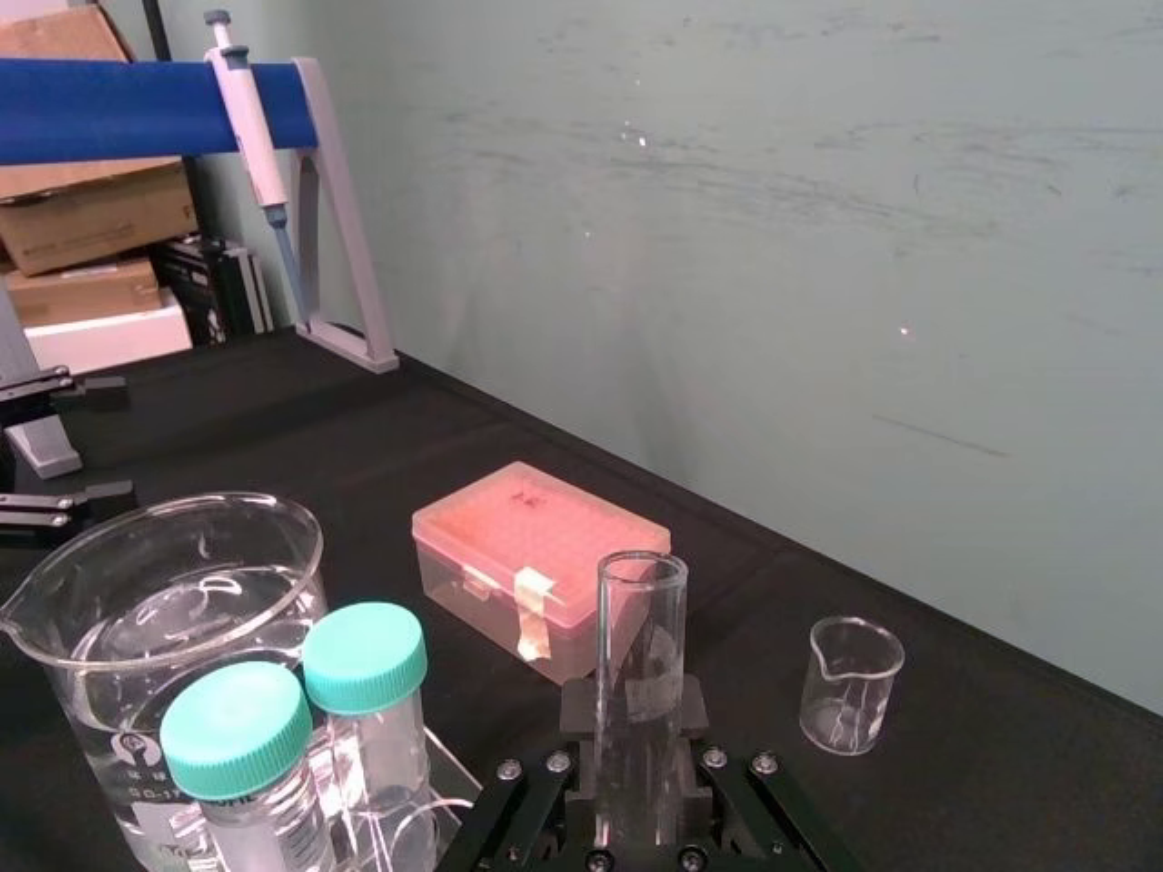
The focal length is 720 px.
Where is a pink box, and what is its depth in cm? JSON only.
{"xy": [511, 549], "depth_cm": 36.0}
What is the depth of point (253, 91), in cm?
56.8
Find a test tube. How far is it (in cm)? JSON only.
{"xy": [631, 794], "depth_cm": 14.6}
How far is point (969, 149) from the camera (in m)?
0.558
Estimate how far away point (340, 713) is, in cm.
19.6
